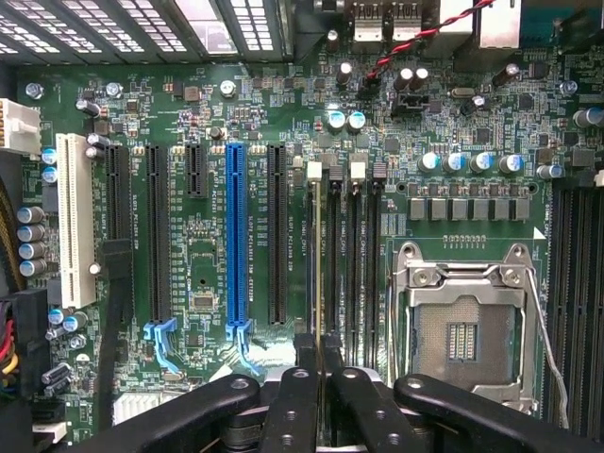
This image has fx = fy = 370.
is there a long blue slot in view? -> yes, there's a long blue slot among the black ones.
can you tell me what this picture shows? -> a black gripper reaches in over a computer motherboard with expansion slots, memory slots, a metal-framed cpu socket and lots of small components.
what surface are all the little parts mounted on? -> they're mounted on a green circuit board.
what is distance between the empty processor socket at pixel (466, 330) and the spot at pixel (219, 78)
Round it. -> 7 in
